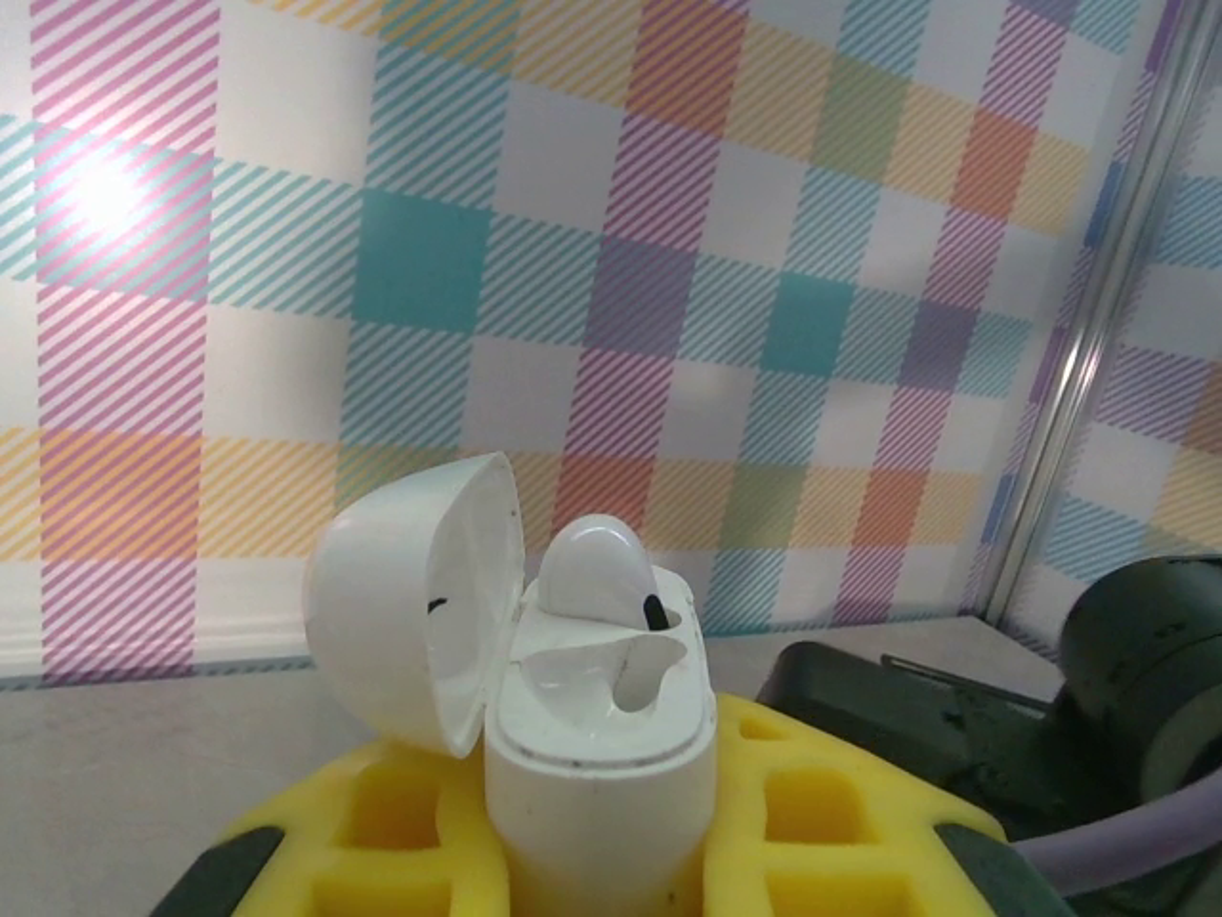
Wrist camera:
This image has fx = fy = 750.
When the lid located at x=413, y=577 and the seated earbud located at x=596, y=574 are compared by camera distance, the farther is the seated earbud.
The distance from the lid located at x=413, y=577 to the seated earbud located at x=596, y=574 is 26 mm.
